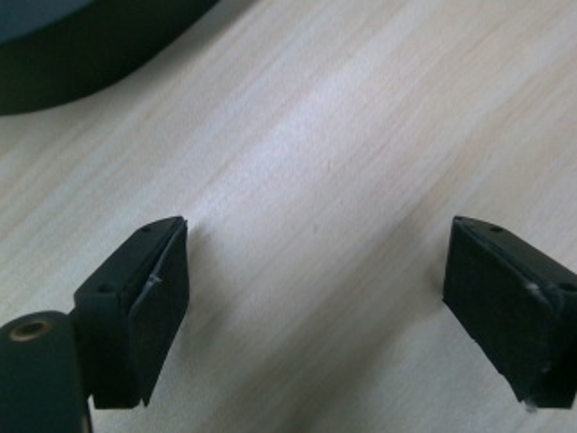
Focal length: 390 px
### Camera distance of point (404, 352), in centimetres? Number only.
10.8

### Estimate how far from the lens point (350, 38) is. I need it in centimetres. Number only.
11.9

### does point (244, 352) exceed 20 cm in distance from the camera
no

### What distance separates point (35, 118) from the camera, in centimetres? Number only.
11.2

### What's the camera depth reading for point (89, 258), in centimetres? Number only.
10.8

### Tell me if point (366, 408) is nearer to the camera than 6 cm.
no

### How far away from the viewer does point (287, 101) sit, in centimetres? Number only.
11.6

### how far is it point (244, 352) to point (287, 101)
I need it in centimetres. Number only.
7.3

